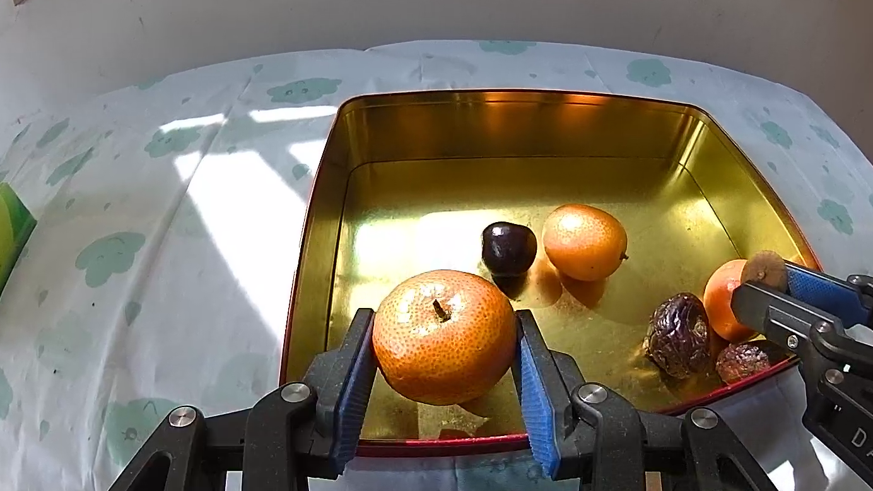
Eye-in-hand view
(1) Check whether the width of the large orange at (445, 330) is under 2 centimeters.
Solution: No.
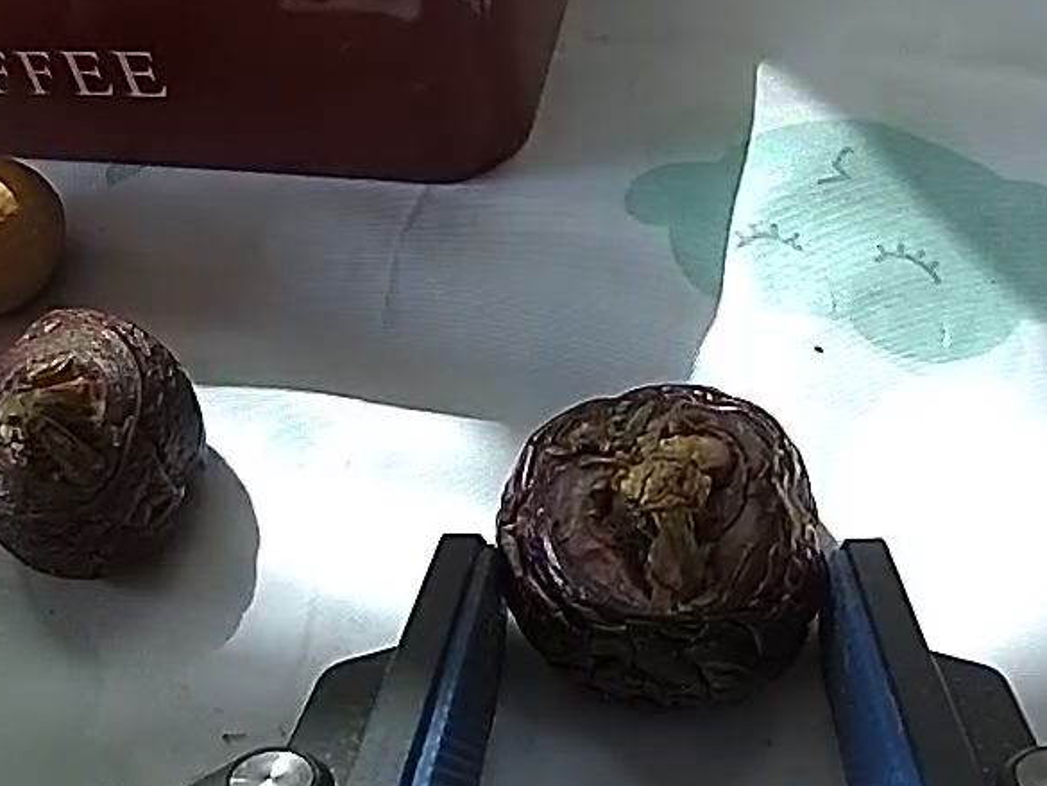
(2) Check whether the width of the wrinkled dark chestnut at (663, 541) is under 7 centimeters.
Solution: Yes.
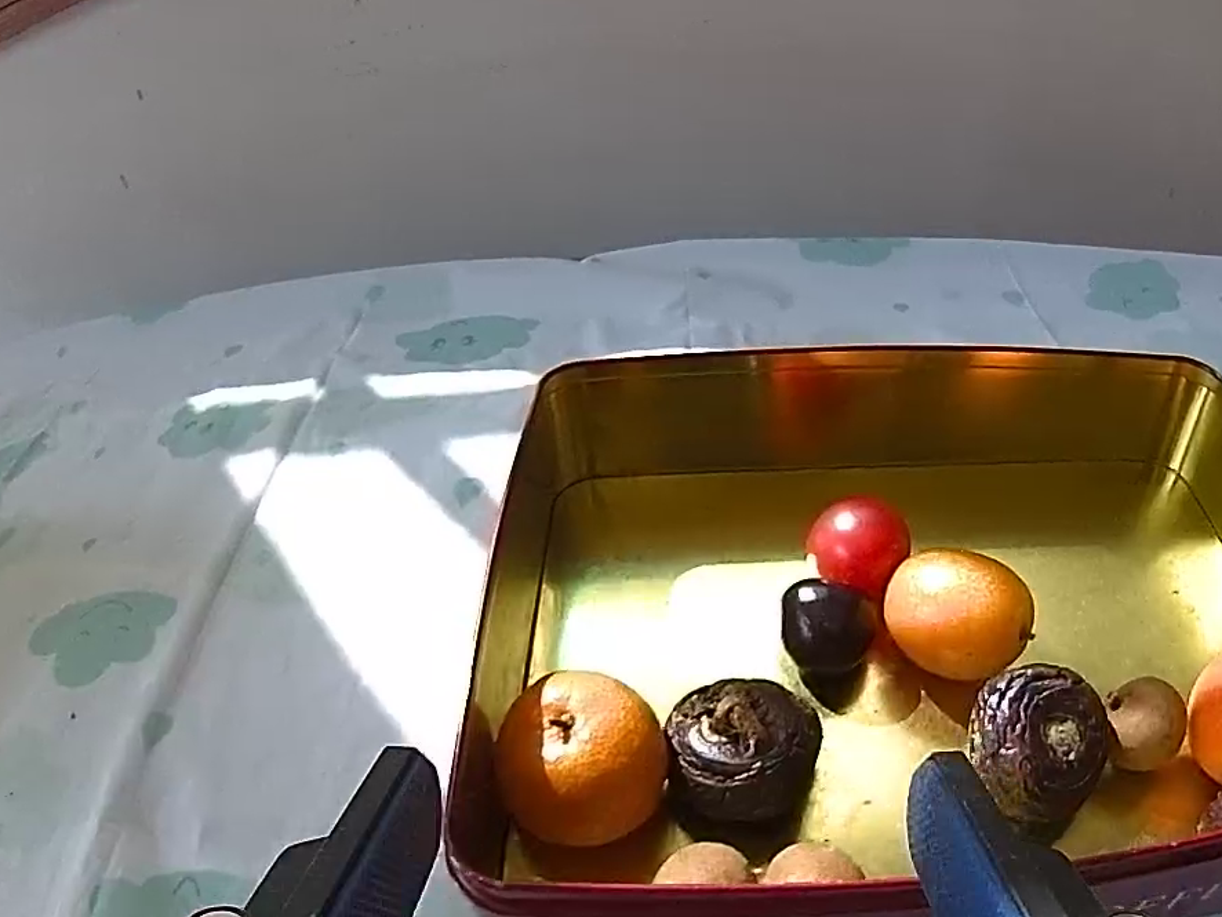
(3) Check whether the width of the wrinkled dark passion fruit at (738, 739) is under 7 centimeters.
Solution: Yes.
